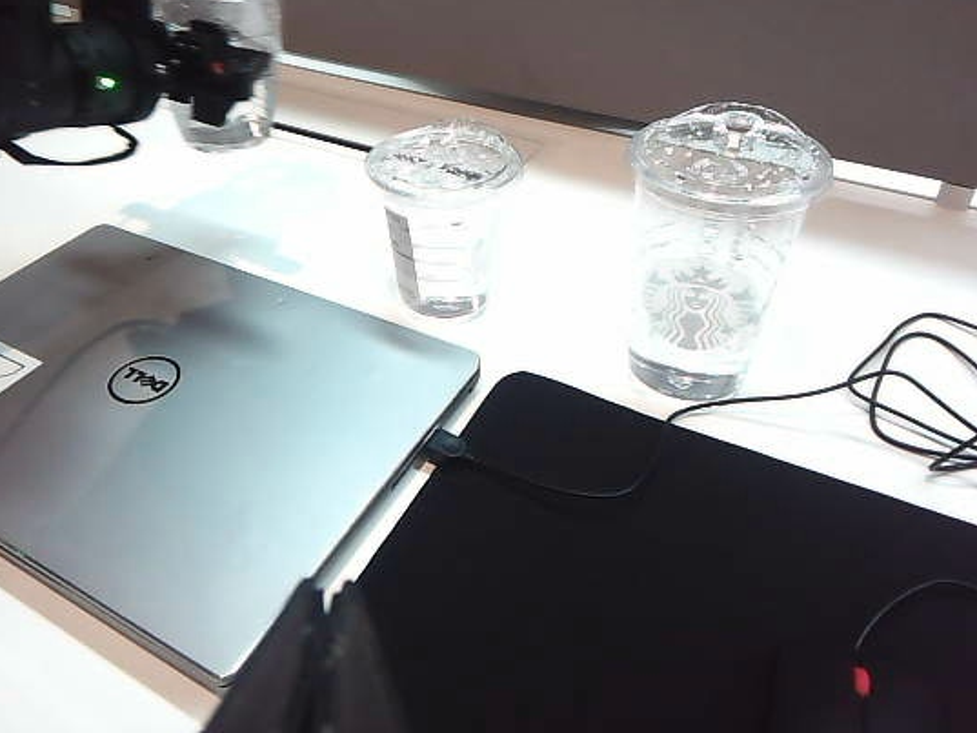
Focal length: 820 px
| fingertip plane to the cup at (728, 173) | 0.31 m. |
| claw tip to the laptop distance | 0.37 m. |
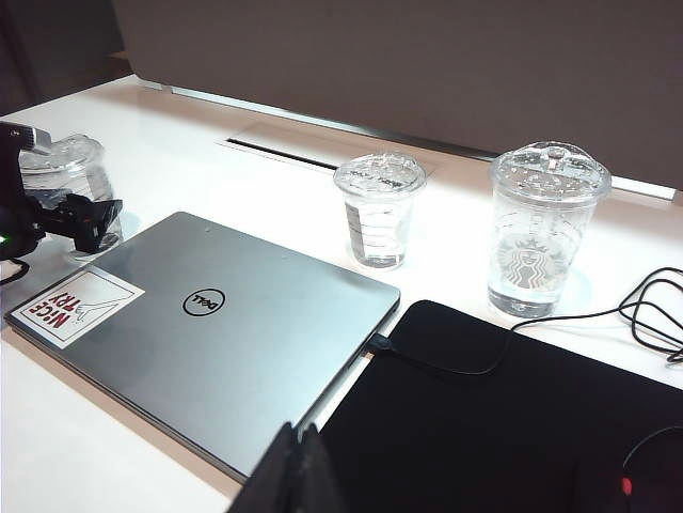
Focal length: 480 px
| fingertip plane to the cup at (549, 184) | 0.31 m. |
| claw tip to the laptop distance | 0.37 m. |
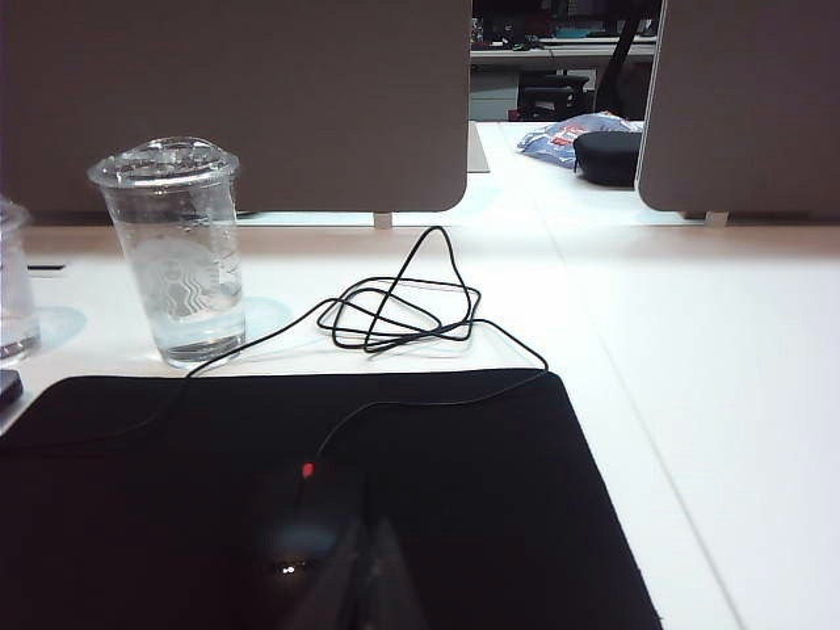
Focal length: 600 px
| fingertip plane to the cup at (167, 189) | 0.30 m. |
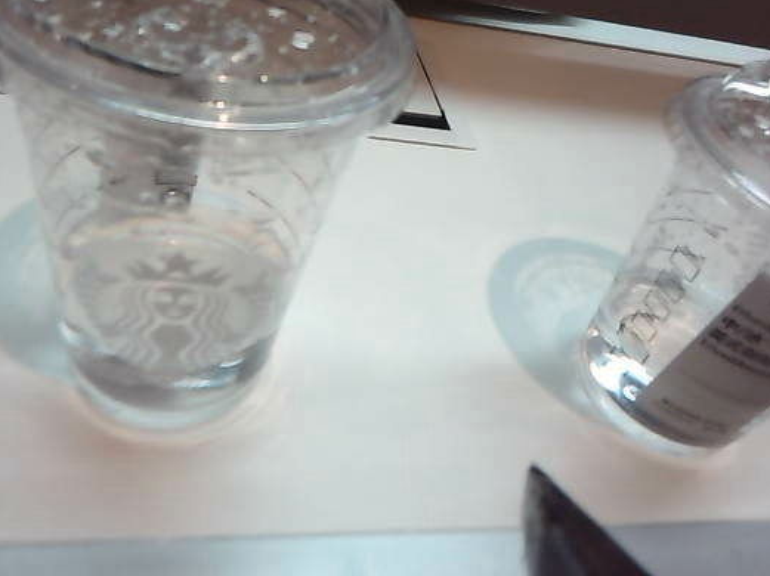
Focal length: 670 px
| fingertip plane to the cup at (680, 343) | 0.10 m. |
